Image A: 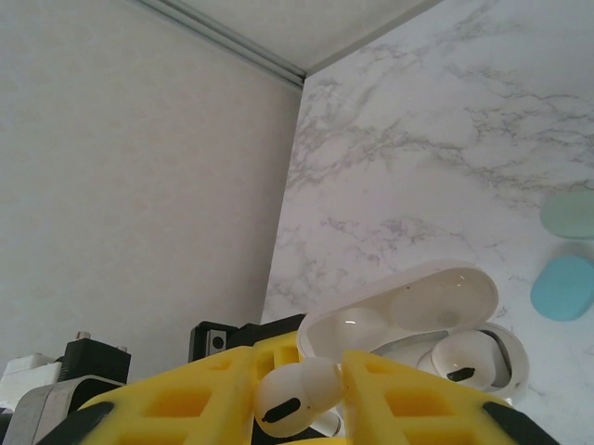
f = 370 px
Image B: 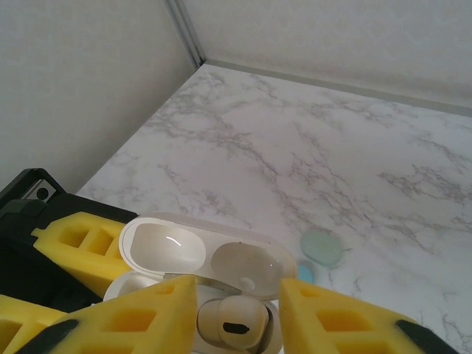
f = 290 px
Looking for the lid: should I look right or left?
left
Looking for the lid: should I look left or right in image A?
right
